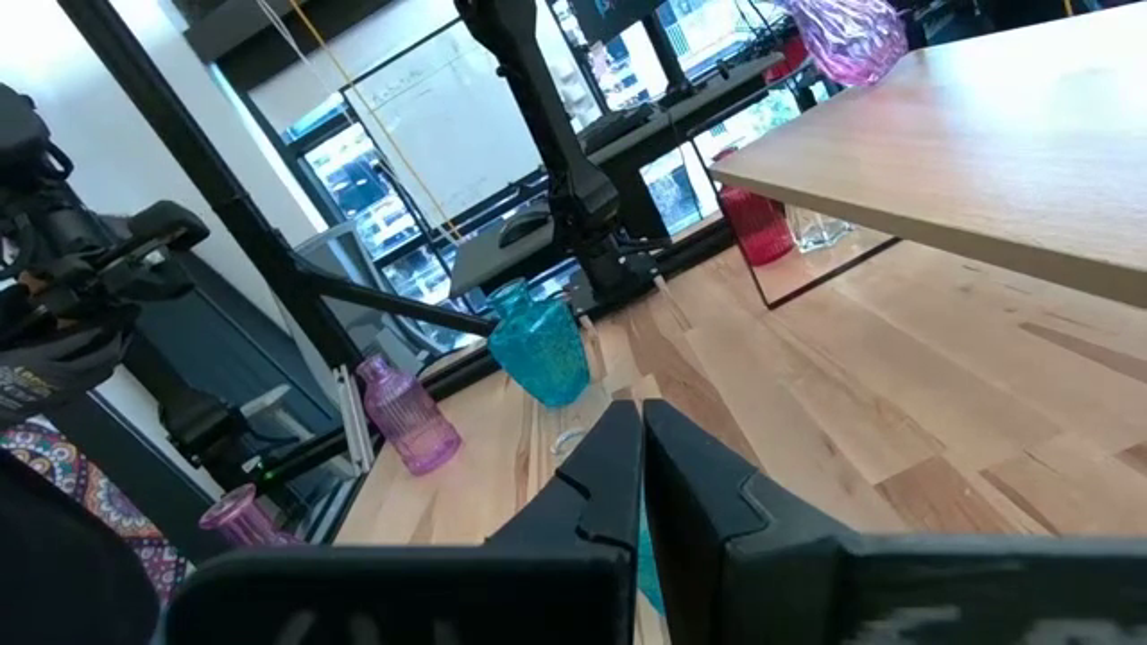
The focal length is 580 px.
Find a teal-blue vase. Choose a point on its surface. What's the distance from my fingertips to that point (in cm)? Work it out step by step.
Where the fingertips would meet: pixel (641, 422), depth ≈ 10.9 cm
Teal-blue vase: pixel (534, 339), depth ≈ 55.6 cm
Ahead = object depth - fingertip depth = 55.6 - 10.9 = 44.7 cm
Right of the fingertips ≈ -5.9 cm
Down from the fingertips ≈ -0.3 cm
Total distance = √(ahead² + right² + down²) = √(44.7² + (-5.9)² + (-0.3)²) = 45.1 cm
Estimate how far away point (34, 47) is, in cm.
266.3
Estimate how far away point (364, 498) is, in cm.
63.6
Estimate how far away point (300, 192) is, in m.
3.300
